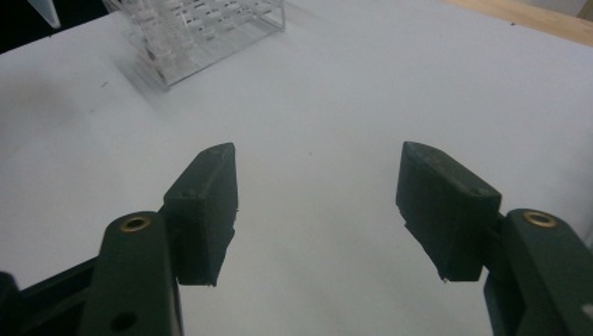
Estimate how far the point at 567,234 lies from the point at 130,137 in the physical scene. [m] Around 0.285 m
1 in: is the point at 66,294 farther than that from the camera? Yes
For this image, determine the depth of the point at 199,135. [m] Around 0.258 m
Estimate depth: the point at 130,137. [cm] Around 26.2 cm
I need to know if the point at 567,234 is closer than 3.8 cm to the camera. No
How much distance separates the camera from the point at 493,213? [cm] Around 7.3 cm
